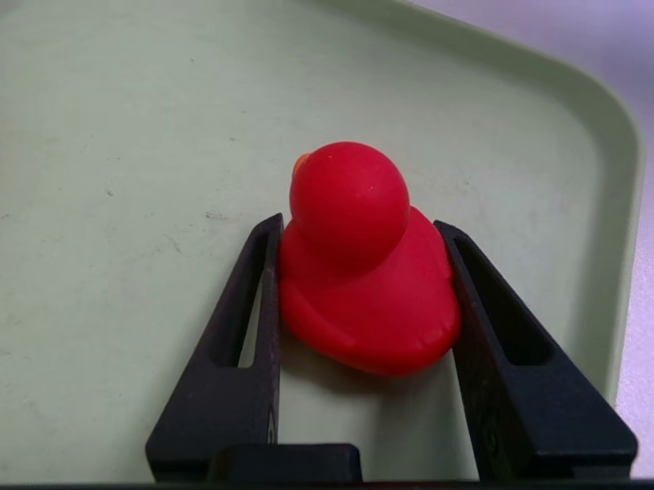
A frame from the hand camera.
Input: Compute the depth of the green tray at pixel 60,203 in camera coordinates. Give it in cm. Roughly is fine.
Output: approximately 13cm
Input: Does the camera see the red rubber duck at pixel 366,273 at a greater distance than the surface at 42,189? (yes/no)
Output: no
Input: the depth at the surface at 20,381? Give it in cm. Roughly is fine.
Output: approximately 10cm
